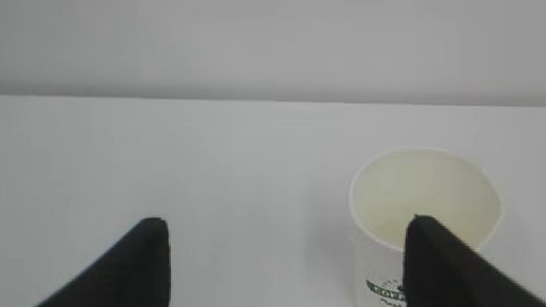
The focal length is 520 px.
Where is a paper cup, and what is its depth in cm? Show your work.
Position in the image: (405, 184)
Edge pixels: (354, 282), (464, 159)
Size in pixels = √((464 - 354)² + (282 - 159)²) = 165 px
Real size ≈ 10.8 cm
Depth = focal length · real size / size in pixels = 520 · 10.8 / 165 = 34.0 cm
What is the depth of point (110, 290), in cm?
8.5
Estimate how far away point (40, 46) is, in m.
0.549
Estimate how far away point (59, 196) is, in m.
0.451
